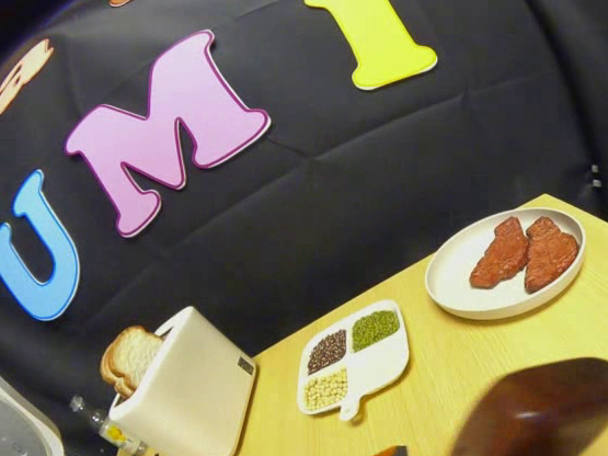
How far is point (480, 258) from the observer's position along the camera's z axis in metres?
0.396

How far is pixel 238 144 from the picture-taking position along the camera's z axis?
59.2cm

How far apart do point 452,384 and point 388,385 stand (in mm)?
74

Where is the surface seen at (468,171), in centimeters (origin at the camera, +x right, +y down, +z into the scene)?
(29.1, -12.8, 59.3)

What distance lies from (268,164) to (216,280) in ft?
0.815

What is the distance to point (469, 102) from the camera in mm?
565

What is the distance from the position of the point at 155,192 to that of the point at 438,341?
55.2cm

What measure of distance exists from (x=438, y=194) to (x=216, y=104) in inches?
17.57

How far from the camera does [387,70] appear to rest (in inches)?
22.07

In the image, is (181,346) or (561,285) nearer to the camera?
(561,285)

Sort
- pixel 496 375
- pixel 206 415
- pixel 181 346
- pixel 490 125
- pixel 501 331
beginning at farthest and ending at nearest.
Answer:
pixel 490 125 > pixel 181 346 > pixel 206 415 > pixel 501 331 > pixel 496 375

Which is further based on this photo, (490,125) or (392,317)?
(490,125)

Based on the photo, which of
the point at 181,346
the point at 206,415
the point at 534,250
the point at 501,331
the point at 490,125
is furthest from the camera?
the point at 490,125

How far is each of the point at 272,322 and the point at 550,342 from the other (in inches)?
20.59

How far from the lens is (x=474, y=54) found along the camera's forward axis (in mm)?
543

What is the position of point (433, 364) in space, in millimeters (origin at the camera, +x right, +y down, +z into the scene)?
(120, 149, 297)

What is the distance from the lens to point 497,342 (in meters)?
0.267

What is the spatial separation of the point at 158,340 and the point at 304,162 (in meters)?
0.384

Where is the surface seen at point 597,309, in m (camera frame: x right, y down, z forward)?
(0.248, 0.072, 0.215)

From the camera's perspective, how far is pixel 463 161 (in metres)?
0.589

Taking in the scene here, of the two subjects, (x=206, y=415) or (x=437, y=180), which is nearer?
(x=206, y=415)

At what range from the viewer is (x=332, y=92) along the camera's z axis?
1.877 feet

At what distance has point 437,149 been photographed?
0.587 meters
